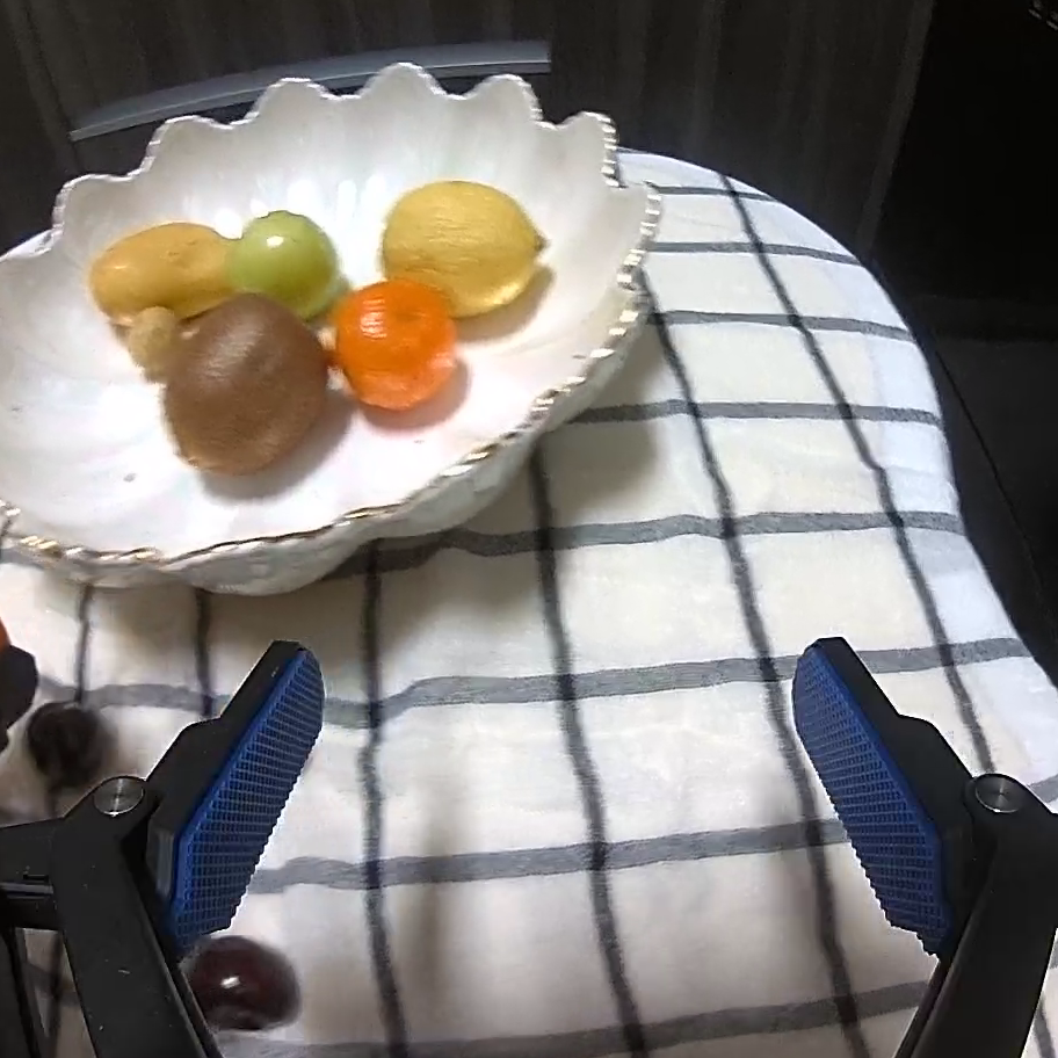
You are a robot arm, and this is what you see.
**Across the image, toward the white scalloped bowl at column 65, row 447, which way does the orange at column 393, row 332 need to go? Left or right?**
left

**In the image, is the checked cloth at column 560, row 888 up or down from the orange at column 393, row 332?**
down

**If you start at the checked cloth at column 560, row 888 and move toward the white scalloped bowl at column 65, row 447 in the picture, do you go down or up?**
up

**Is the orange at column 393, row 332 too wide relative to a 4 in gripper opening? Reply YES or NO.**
NO

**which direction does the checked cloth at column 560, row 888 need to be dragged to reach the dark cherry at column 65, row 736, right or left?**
left

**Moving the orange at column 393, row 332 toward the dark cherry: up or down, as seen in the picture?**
down

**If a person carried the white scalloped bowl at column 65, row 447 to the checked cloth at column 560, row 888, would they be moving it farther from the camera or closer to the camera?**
closer

